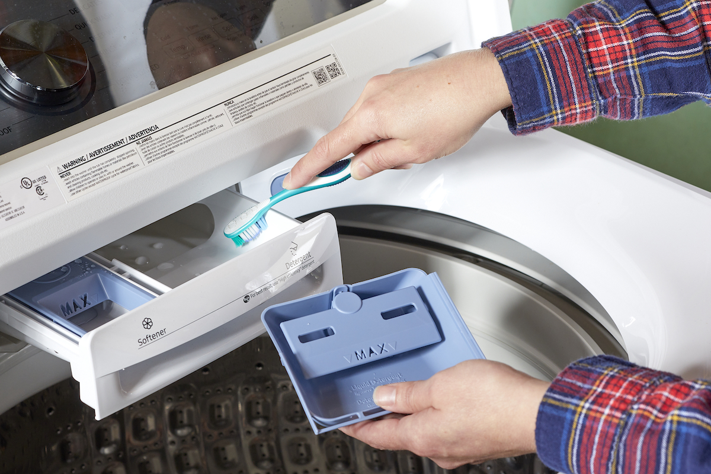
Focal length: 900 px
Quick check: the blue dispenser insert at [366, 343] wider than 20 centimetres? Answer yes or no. no
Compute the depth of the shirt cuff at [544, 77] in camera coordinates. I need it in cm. Maybe 63.5 centimetres.
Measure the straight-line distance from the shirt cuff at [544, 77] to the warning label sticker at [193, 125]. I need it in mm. Approximately 247 millimetres.
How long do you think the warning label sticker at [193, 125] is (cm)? Somewhere around 19.9 centimetres.
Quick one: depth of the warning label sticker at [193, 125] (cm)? The depth is 59.1 centimetres.
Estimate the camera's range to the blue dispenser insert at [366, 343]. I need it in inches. It's roughly 23.6 inches from the lens.
